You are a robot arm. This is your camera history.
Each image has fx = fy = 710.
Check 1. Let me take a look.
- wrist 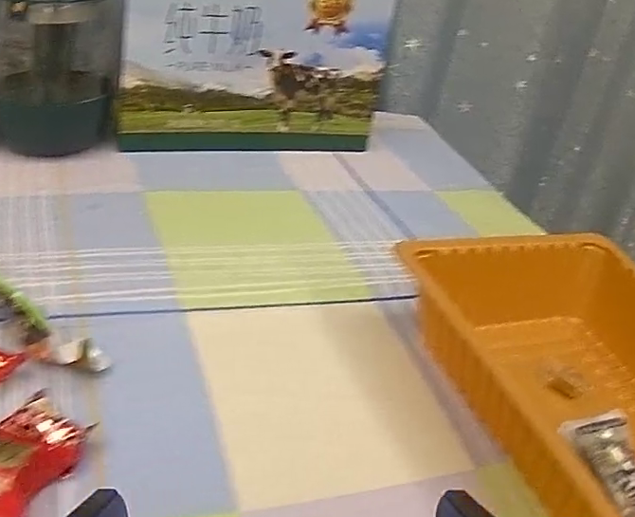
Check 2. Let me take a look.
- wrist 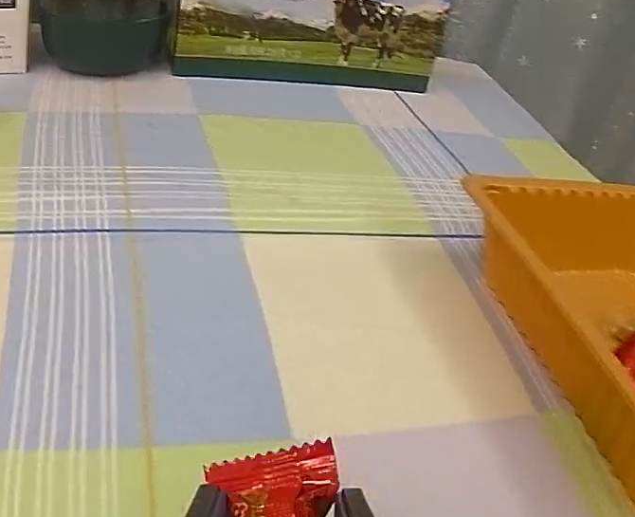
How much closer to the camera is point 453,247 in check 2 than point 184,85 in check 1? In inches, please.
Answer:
6.5 in.
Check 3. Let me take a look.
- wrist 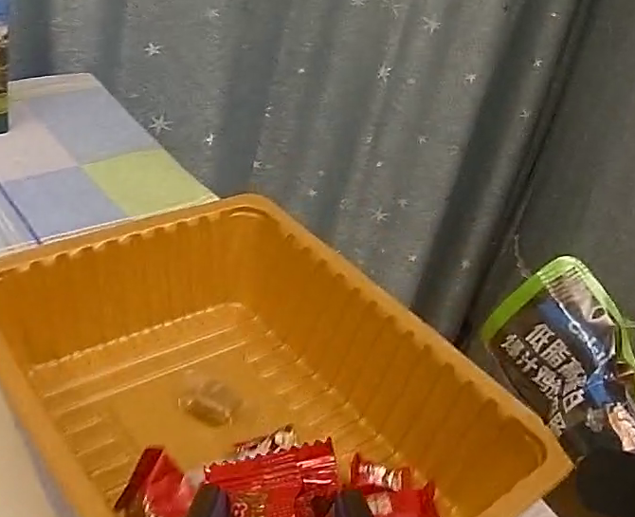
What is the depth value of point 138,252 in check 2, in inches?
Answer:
17.1 in.
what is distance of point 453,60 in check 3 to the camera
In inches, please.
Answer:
45.8 in.
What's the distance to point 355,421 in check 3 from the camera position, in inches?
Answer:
16.1 in.
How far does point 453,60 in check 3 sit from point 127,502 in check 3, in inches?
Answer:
40.6 in.
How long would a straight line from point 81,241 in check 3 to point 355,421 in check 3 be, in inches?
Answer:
7.6 in.
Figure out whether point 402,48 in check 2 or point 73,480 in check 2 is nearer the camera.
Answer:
Point 73,480 in check 2.
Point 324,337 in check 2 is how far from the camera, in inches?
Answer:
16.0 in.
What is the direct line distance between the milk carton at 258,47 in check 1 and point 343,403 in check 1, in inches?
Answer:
15.7 in.
